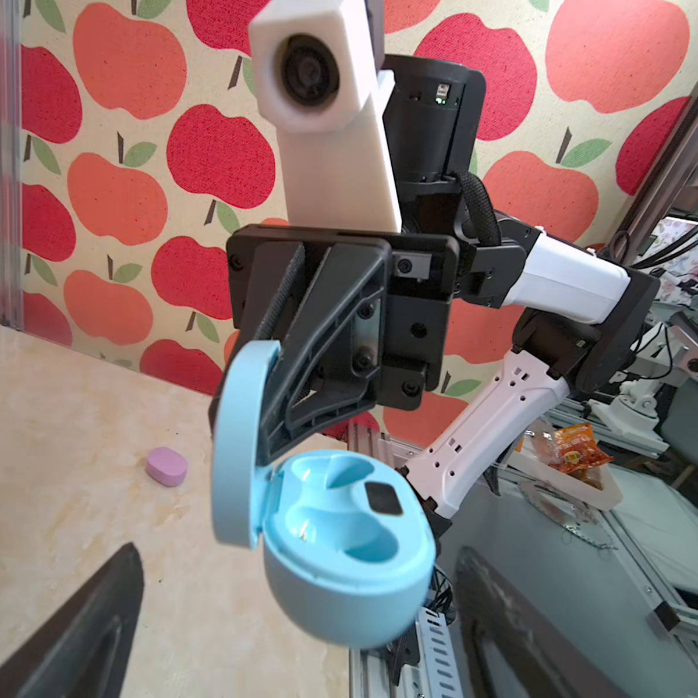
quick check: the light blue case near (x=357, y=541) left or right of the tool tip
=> The light blue case near (x=357, y=541)? right.
